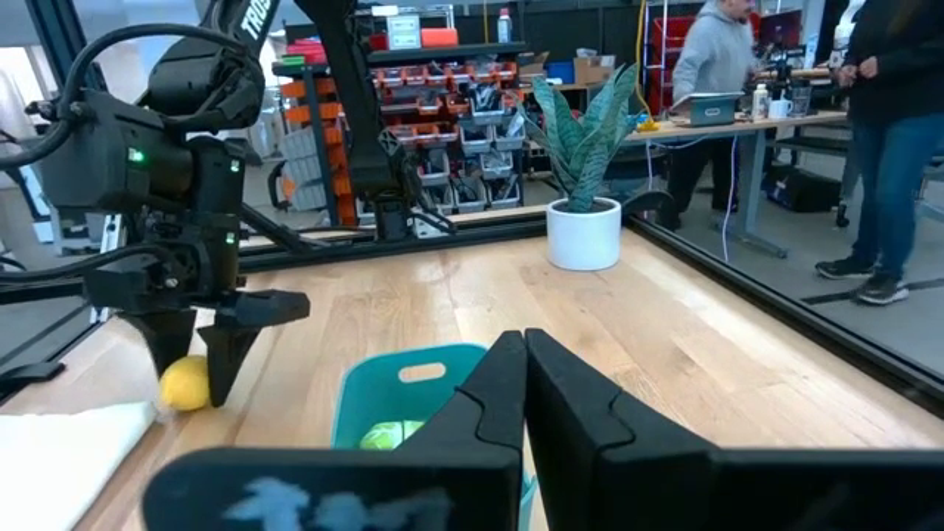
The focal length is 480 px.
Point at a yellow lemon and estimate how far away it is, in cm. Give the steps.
Position in the image: (185, 378)
Edges: (184, 357), (184, 410)
Size in the image = 410 - 357 = 53 px
Physical size ~ 4.0 cm
Depth = focal length * physical size / size in the image = 480 * 4.0 / 53 = 36.2 cm
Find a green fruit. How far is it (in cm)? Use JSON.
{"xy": [388, 434], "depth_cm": 31.1}
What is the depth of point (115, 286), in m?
0.31
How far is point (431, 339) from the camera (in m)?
0.45
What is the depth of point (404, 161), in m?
0.67
